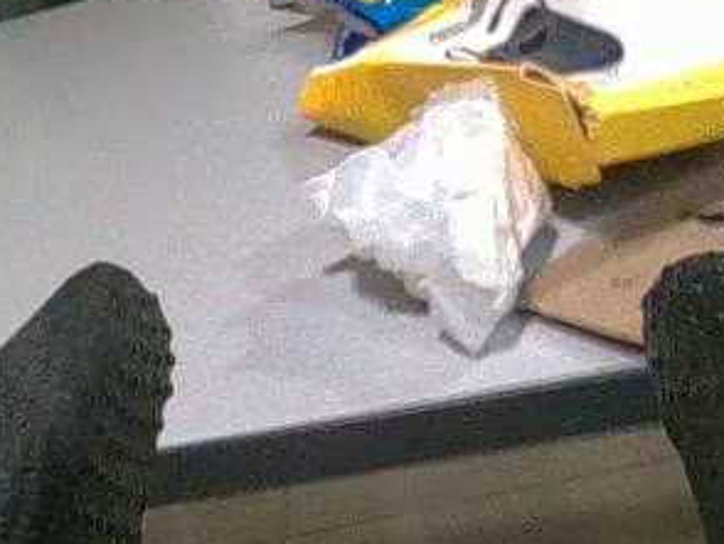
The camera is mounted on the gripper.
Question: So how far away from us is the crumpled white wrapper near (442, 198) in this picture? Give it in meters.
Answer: 0.251 meters

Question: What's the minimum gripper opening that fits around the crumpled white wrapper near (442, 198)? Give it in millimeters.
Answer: 46 millimeters

